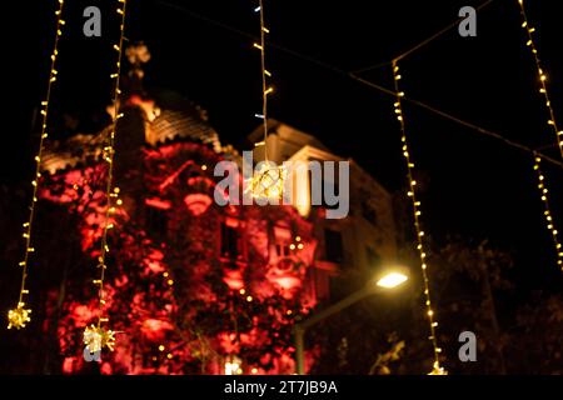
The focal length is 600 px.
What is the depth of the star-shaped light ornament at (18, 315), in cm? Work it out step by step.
Endpoints: (19, 301), (19, 329)
Actual size ≈ 28.3 cm
Size in the image = 329 − 301 = 28 px
Distance from the camera = focal length × actual size / size in the image = 600 × 28.3 / 28 = 606.4 cm
